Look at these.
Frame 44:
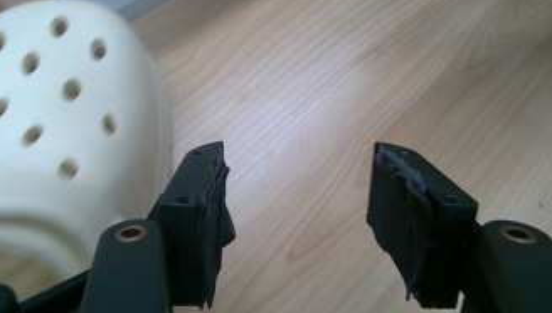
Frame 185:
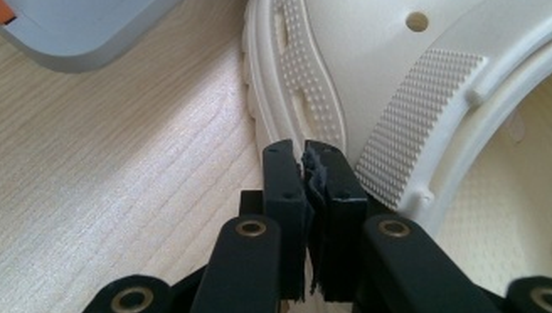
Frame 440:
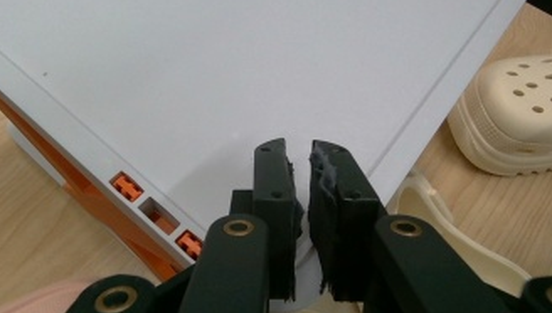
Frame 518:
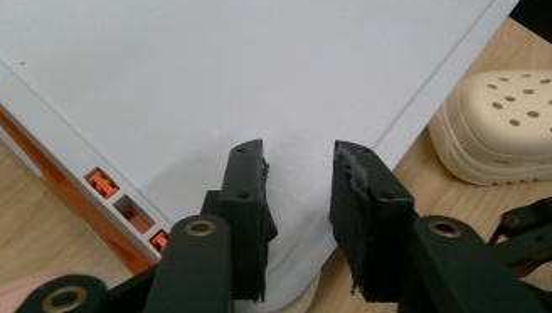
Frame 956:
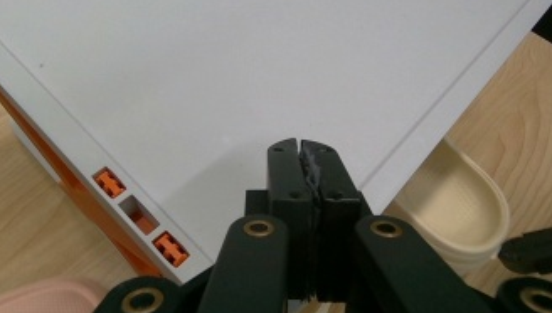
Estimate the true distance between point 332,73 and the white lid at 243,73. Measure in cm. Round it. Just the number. 3
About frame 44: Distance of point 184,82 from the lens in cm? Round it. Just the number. 22
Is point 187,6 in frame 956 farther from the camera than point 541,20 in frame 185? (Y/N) Y
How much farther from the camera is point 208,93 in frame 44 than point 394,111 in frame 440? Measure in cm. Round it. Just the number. 10
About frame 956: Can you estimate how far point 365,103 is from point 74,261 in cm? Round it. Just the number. 23
